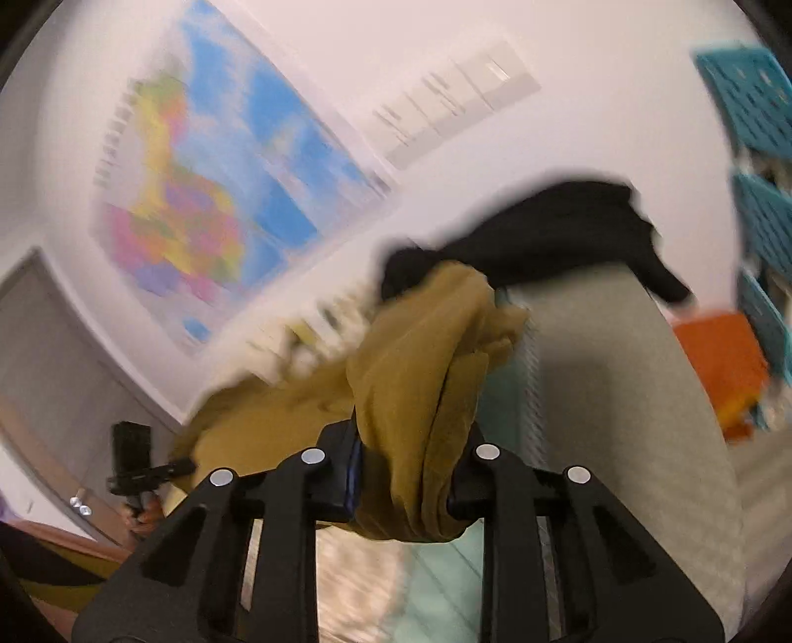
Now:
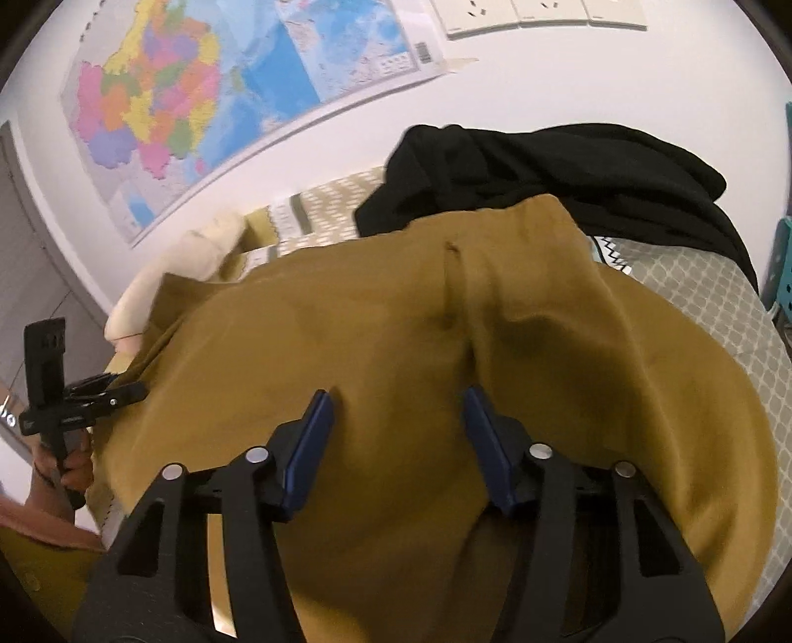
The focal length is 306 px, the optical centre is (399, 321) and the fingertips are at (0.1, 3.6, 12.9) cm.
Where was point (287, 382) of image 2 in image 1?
[329, 418]
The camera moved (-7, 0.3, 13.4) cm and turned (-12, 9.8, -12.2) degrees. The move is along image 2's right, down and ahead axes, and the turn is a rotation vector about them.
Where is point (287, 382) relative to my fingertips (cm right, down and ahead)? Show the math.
In image 1: (329, 418)
Lens distortion: too large to triangulate
Depth by eye ~ 13.6 cm
Right of the camera ~ -5.3 cm
Down from the camera ~ 2.9 cm
Offset = (right, down, depth) - fingertips = (-5.3, 2.9, 13.6) - (0.1, 3.6, 12.9) = (-5.4, -0.7, 0.7) cm
Between the fingers? no
